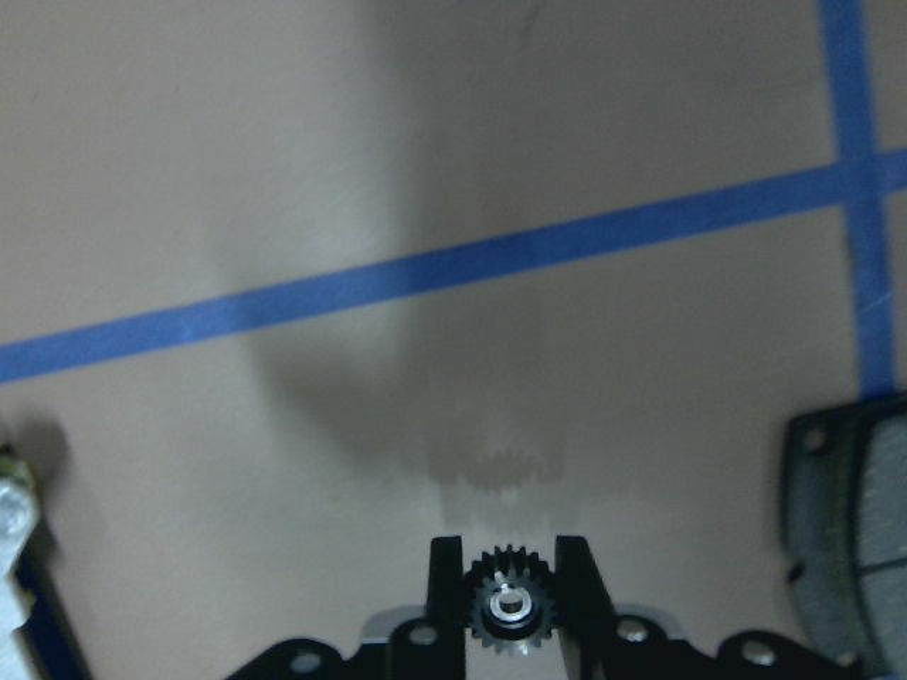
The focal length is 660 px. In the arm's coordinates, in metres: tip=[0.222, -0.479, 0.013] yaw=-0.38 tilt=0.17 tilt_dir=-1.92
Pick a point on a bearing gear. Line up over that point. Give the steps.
Bearing gear: at (510, 605)
Going straight down, the gripper lands at: (508, 577)
Gap right in the image ≈ 0.000 m
Gap up in the image ≈ 0.000 m
Image right, in the arm's axes = (cos(yaw), sin(yaw)) = (cos(-0.38), sin(-0.38)) = (0.929, -0.371)
Image up, in the arm's axes = (-sin(yaw), cos(yaw)) = (0.371, 0.929)
Move = gap right × image right + gap up × image up = 0.000 × (0.929, -0.371) + 0.000 × (0.371, 0.929) = (0.000, 0.000) m
Target = tip + move = (0.222, -0.479) + (0.000, 0.000) = (0.222, -0.479) m
Distance to move = √(0.000² + 0.000²) = 0.000 m
Lined up before moving (within 0.02 m)? 0.000 < 0.02, so yes
